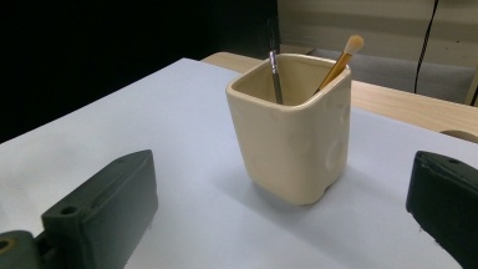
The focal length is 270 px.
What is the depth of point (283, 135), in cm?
19.4
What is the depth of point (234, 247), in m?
0.23
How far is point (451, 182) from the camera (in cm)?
6.6
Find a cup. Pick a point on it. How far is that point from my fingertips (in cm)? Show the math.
Where the fingertips would meet: at (278, 158), depth ≈ 11.2 cm
Cup: at (293, 137), depth ≈ 19.2 cm
Ahead = object depth − fingertip depth = 19.2 − 11.2 = 8.0 cm
Right of the fingertips ≈ 1.7 cm
Down from the fingertips ≈ -1.0 cm
Total distance = √(ahead² + right² + down²) = √(8.0² + 1.7² + (-1.0)²) = 8.2 cm
